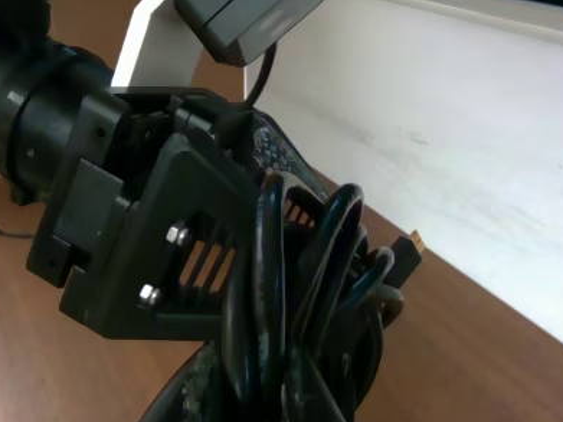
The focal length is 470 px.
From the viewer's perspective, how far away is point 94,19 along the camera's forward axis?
874 mm

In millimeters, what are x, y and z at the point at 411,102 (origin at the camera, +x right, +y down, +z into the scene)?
(204, -171, 744)

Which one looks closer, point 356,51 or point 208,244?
point 208,244

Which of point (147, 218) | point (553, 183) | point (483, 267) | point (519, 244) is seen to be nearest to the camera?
point (147, 218)

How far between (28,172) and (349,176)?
79.0 centimetres

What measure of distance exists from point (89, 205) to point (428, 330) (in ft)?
1.989

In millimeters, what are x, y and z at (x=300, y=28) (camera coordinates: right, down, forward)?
(36, -361, 916)

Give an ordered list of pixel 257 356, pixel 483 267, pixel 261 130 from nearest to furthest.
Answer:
pixel 257 356 < pixel 261 130 < pixel 483 267

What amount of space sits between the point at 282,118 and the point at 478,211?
1.636 ft

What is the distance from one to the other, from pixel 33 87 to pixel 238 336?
12.6 centimetres

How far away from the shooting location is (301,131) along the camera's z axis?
1.008 m

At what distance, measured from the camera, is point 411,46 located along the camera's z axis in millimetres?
712

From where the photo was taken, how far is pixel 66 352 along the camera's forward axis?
585 mm

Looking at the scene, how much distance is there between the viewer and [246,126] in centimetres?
20.1

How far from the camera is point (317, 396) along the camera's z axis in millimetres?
70

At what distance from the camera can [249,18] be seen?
15.0 centimetres

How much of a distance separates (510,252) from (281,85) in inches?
22.77

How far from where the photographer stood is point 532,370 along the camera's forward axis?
610 millimetres

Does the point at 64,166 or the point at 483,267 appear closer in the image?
the point at 64,166

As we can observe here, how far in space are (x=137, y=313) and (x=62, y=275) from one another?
26 millimetres

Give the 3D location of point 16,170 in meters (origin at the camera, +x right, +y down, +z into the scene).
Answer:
(-0.097, -0.015, 0.164)

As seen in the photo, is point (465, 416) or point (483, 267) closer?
point (465, 416)

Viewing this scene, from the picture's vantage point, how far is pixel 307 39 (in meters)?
0.904
